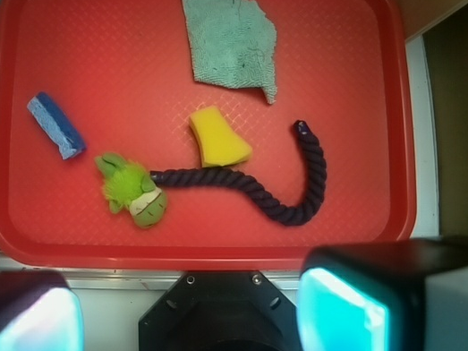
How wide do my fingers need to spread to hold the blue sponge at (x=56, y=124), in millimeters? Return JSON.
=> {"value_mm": 23}
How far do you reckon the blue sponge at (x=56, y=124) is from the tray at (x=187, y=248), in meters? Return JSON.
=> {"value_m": 0.157}
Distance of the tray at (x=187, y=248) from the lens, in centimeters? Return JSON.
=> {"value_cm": 26.5}
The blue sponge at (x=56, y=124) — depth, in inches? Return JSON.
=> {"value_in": 9.9}
